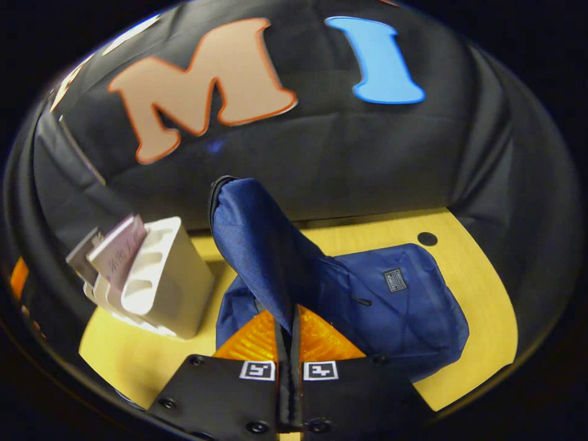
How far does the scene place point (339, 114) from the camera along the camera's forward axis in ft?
0.919

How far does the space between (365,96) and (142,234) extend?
0.497 meters

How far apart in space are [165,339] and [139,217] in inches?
10.71

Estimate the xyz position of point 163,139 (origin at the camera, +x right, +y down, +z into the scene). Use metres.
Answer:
(-0.236, -0.170, 0.271)

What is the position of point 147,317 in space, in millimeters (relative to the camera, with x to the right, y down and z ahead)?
(-199, 148, 179)

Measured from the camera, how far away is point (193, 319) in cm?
27.4

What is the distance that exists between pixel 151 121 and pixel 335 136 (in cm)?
33.6

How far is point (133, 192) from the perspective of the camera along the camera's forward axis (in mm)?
354

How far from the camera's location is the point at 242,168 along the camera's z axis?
1.135 ft

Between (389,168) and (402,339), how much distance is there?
34.0cm

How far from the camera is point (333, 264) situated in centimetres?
30.9

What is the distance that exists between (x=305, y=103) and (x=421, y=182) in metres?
0.311

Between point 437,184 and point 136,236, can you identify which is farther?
point 437,184

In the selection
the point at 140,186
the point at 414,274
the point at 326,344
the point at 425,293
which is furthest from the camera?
the point at 140,186

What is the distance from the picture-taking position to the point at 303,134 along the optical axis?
30.6 centimetres

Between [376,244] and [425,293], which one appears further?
[376,244]

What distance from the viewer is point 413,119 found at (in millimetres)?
271

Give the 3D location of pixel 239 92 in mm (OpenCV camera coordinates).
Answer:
(-85, -232, 240)

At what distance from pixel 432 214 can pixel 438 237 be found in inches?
3.70

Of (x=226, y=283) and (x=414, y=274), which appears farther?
(x=226, y=283)

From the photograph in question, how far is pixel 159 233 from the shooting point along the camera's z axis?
1.005 ft

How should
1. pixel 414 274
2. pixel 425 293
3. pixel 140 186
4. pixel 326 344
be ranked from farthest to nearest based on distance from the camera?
pixel 140 186
pixel 414 274
pixel 425 293
pixel 326 344

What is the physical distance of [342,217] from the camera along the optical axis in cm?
46.4
